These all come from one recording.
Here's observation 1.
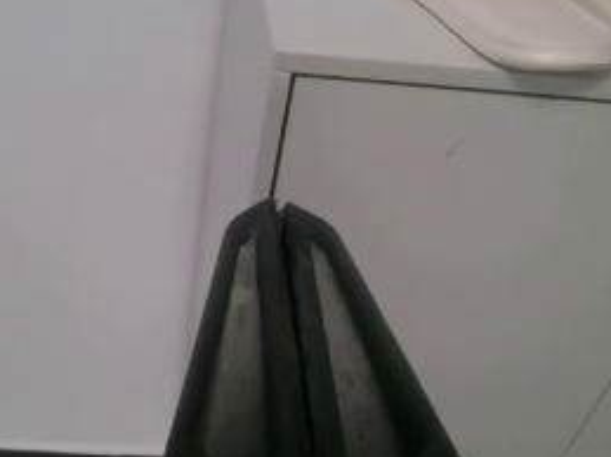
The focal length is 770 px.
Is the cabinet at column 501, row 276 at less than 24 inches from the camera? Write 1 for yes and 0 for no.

1

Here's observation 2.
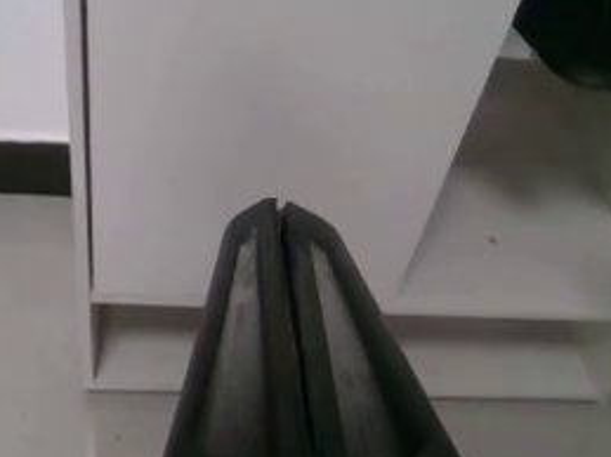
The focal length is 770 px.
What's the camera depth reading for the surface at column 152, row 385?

~28.8 inches.

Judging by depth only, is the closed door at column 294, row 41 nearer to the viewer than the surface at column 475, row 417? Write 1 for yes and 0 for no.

1

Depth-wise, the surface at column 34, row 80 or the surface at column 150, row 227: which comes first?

The surface at column 150, row 227.

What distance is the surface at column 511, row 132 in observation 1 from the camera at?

~16.7 inches.

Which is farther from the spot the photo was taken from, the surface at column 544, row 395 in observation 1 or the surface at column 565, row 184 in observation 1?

The surface at column 544, row 395 in observation 1.

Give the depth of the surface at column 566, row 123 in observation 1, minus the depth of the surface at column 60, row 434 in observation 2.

-10.5 inches.

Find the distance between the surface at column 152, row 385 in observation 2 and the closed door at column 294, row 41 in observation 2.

~15.5 inches.

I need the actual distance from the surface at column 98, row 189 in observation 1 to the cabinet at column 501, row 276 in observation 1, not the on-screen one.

~17.1 inches.

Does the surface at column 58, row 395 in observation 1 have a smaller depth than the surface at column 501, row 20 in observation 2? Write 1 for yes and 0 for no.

0

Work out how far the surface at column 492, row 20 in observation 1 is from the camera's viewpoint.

~16.2 inches.

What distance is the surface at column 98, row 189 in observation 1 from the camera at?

~30.0 inches.

